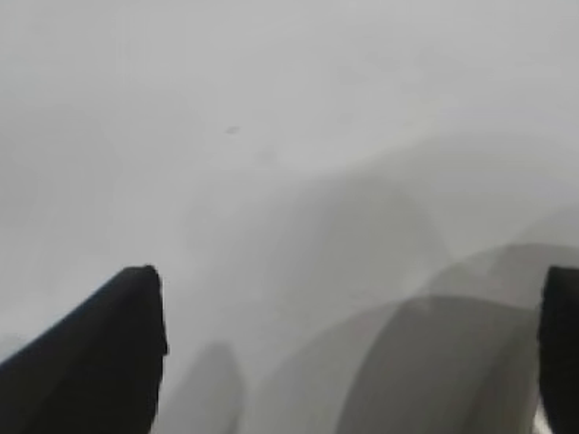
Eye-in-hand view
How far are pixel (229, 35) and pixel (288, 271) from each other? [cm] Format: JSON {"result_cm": 10}
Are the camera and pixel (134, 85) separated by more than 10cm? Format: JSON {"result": true}
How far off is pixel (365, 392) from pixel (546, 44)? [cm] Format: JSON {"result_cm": 23}
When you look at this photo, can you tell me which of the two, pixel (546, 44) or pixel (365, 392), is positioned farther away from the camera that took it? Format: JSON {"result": "pixel (546, 44)"}
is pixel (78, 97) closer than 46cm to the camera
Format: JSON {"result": true}
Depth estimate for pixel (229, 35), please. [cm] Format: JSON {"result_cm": 32}
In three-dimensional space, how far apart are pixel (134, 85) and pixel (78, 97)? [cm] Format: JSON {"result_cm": 2}
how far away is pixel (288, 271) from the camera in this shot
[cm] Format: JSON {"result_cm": 29}
